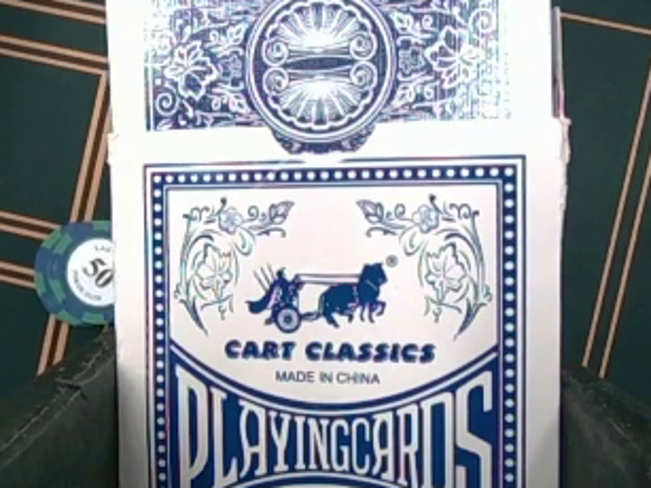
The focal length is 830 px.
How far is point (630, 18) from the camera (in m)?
0.322
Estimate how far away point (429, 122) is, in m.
0.111
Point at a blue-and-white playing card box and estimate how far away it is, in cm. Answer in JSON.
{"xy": [340, 147], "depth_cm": 11.4}
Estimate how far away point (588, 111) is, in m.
0.324
